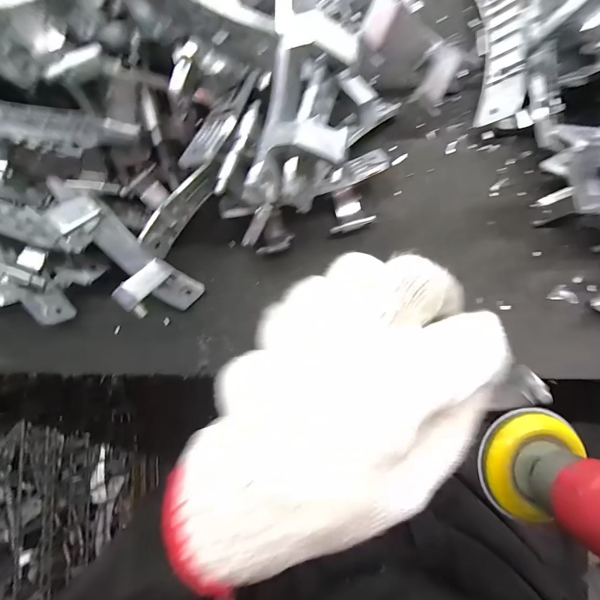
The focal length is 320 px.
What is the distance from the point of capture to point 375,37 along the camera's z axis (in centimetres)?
22.9

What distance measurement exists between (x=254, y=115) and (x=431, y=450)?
230 mm

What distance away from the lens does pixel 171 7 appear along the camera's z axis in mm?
183

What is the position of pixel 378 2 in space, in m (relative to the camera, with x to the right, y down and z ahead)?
(0.057, -0.215, 0.224)

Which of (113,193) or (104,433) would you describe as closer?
(113,193)

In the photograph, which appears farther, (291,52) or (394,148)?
(394,148)

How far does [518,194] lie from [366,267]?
236mm

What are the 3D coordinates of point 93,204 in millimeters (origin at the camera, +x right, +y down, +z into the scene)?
(-166, -77, 256)

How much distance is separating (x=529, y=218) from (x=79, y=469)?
0.873m

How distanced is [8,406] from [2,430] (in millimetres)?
41

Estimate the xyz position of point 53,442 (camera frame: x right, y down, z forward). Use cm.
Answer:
(-45.3, 26.1, 59.2)

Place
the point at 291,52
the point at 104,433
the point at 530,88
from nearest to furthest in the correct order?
1. the point at 291,52
2. the point at 530,88
3. the point at 104,433

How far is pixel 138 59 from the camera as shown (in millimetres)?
220

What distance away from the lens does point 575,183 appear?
0.237 m

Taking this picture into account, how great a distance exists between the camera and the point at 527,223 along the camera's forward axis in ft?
0.923

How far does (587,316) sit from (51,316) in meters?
0.473

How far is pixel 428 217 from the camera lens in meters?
0.292

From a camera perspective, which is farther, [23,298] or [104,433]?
[104,433]

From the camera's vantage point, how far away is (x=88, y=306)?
317 millimetres

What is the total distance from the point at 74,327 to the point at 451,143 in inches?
16.27

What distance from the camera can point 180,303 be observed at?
0.301 meters

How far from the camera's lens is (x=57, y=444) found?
1.978 feet

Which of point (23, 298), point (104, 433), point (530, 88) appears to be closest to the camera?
point (530, 88)
